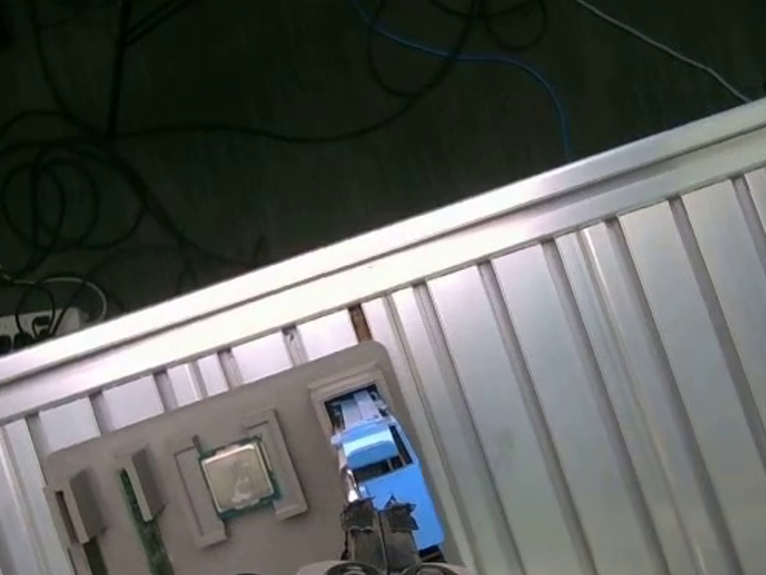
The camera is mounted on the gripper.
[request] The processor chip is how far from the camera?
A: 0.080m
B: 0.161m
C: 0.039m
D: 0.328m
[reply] D
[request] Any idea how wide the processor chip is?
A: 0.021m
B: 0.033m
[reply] B
